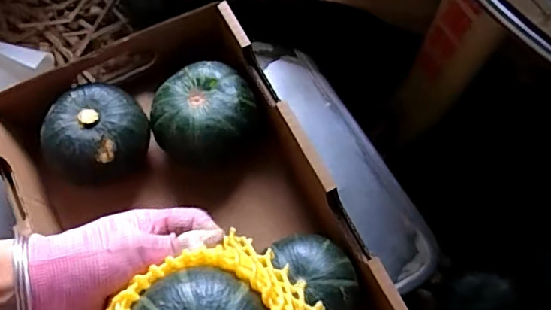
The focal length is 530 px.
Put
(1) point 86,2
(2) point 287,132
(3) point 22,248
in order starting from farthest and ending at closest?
(1) point 86,2
(2) point 287,132
(3) point 22,248

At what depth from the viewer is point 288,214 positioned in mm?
447

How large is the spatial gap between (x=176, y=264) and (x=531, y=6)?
253 millimetres

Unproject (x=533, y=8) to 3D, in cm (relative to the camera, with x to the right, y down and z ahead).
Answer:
(13.7, -7.7, 27.8)

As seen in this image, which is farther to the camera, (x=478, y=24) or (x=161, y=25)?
(x=161, y=25)

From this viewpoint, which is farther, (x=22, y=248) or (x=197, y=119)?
(x=197, y=119)

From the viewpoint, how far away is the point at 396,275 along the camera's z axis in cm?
43.7

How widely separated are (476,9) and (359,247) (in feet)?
0.638

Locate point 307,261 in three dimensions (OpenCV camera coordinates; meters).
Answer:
(0.023, 0.078, 0.383)

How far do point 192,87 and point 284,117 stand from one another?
0.082 meters

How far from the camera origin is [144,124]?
43.7 cm

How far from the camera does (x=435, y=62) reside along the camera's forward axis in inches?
18.07

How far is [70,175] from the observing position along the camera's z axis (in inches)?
16.67

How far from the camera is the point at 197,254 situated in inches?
13.21

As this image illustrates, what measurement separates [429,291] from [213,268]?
0.287 meters

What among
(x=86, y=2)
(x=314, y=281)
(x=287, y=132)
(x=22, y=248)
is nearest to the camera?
(x=22, y=248)

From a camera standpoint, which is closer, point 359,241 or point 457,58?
point 359,241

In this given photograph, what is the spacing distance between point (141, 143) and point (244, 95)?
0.307 ft

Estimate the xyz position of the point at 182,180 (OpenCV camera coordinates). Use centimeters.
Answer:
(-8.2, 2.2, 45.9)

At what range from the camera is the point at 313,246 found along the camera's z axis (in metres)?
0.393

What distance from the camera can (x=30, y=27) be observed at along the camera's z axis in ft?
2.023

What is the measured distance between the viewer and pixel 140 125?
432 mm

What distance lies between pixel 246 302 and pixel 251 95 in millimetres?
187
